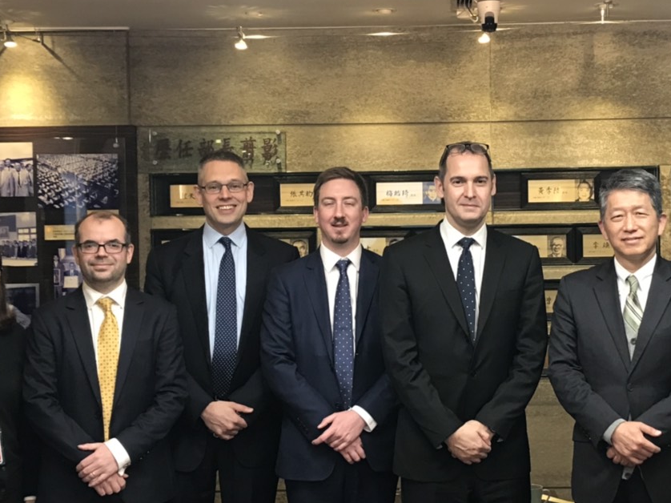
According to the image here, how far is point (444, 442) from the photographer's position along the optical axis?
3423 millimetres

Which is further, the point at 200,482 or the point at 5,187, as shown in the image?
the point at 5,187

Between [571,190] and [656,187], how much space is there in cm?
271

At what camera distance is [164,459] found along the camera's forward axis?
3.70m

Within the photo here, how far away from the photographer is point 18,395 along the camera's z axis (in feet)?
12.1

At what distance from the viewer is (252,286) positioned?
3.96 meters

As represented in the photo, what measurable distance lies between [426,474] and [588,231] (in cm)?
305

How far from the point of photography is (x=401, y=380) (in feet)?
11.4

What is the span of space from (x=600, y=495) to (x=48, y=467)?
1866mm

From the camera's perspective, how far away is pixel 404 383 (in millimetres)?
3457

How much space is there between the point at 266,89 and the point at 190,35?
21.3 inches

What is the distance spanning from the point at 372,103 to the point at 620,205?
2971 millimetres

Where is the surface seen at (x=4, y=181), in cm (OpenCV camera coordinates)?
(-193, -41, 622)

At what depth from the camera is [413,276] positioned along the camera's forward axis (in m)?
3.56

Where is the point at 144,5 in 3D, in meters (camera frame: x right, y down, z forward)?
(-1.00, -1.29, 5.52)

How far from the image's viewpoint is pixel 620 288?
135 inches

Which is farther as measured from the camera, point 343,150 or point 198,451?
point 343,150

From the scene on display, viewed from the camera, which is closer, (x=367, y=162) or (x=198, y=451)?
(x=198, y=451)

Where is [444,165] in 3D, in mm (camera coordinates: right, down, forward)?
(386, -304, 3631)

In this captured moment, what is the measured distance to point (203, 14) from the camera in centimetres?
573

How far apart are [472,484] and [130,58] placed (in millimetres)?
3727
